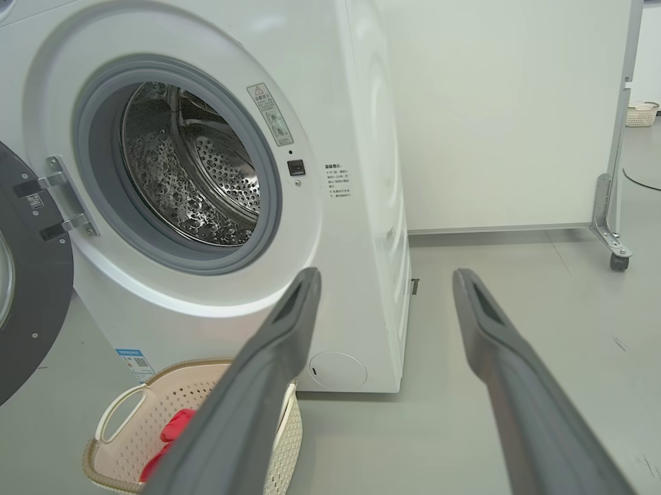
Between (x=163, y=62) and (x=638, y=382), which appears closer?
(x=163, y=62)

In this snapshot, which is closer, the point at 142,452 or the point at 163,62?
the point at 163,62

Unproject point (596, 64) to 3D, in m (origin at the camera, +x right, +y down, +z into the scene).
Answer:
(0.689, -0.482, 0.832)

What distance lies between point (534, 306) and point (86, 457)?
0.955 meters

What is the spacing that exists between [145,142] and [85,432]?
25.32 inches

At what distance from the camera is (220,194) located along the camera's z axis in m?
0.685

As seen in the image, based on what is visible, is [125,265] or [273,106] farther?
[125,265]

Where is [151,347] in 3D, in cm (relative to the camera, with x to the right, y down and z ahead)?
(-37.5, 21.0, 73.4)

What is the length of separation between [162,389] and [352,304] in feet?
1.314

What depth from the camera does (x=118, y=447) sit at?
1.807 feet

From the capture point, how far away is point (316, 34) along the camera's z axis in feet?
1.333

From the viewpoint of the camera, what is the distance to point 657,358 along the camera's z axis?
0.604 meters

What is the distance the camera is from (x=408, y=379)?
2.320 ft

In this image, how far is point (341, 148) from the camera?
1.468 feet

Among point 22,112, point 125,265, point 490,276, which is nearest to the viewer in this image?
point 22,112

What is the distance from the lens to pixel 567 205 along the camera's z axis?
1.018m

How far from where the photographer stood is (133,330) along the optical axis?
0.721 m

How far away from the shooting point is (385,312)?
55.7cm

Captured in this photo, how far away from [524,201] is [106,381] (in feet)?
4.294

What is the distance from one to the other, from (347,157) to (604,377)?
661mm

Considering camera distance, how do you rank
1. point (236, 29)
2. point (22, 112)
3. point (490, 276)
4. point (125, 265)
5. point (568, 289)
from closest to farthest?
point (236, 29) → point (22, 112) → point (125, 265) → point (568, 289) → point (490, 276)

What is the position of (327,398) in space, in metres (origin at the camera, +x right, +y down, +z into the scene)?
(-0.012, 0.322, 0.707)

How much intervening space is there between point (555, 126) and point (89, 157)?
3.599ft
